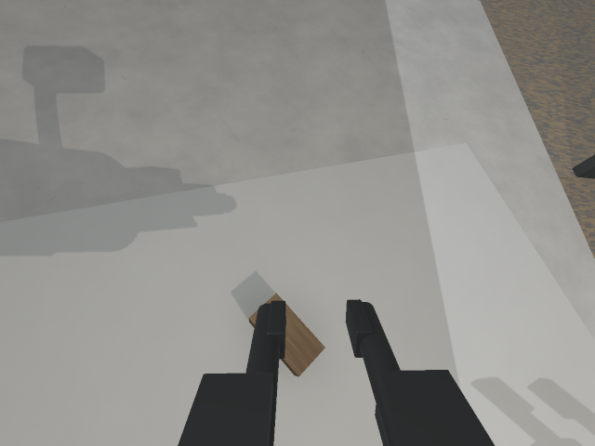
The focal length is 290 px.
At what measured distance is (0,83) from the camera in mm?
302

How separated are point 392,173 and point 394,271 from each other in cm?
11.3

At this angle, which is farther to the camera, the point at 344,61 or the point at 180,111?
the point at 344,61

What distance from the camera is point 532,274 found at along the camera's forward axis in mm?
290

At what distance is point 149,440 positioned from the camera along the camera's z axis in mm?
194

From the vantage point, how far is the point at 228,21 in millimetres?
396

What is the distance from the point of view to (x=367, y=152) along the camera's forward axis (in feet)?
1.081

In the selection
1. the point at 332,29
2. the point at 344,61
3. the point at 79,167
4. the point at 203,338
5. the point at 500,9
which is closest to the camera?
the point at 203,338

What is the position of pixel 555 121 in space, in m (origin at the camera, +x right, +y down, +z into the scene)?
(1.246, -0.492, 1.402)

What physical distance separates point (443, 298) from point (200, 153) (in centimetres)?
27.5

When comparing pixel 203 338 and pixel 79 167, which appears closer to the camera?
pixel 203 338

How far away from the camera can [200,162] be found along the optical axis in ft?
0.964

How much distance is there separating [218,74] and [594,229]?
1.507 m

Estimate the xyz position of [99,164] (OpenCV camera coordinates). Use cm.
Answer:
(-18.9, -5.5, 27.7)

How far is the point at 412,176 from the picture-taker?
32.3 cm

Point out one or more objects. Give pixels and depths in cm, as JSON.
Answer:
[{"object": "block", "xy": [297, 341], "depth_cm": 20.9}]

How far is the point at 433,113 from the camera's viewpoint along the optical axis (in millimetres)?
373

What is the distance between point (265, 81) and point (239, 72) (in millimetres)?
34
